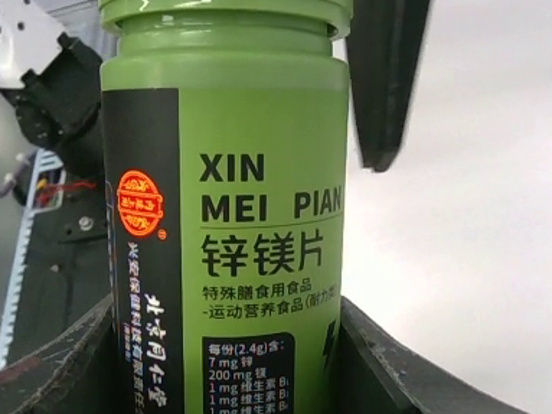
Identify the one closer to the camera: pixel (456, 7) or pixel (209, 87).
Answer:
pixel (209, 87)
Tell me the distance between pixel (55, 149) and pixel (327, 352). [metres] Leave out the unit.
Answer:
0.490
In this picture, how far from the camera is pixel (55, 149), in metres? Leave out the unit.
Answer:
0.540
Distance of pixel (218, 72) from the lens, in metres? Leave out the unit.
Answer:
0.091
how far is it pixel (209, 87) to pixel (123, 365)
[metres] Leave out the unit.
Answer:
0.058
